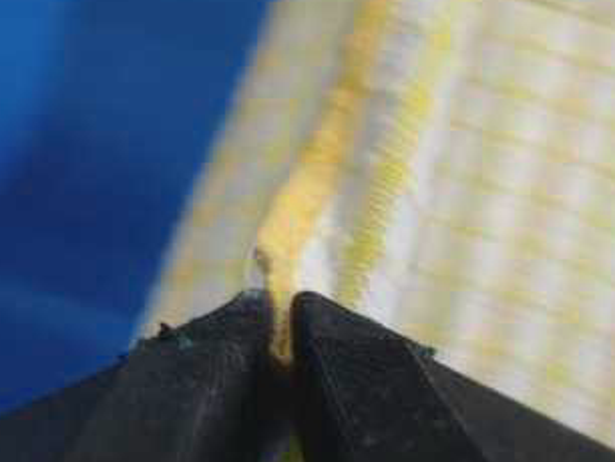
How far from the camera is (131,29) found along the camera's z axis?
263 millimetres

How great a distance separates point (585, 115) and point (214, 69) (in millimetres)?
79

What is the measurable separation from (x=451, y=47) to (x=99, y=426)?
0.592ft

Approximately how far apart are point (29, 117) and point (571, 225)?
110 millimetres

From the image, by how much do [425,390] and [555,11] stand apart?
183 mm

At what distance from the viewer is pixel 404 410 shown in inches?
4.50

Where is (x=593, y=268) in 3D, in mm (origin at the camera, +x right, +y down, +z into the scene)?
(57, 7, 255)

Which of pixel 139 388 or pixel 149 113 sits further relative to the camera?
pixel 149 113

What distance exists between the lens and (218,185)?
0.25 metres

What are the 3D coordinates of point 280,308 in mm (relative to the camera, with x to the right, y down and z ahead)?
(-3, 9, 153)

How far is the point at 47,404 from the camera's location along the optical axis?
0.12 metres

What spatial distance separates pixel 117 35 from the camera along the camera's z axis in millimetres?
262

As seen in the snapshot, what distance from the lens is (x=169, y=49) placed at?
0.862 ft

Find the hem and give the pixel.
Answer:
(340, 151)

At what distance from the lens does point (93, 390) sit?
0.386ft

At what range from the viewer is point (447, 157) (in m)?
0.26

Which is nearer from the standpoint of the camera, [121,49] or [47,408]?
[47,408]

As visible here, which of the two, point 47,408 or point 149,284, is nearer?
point 47,408
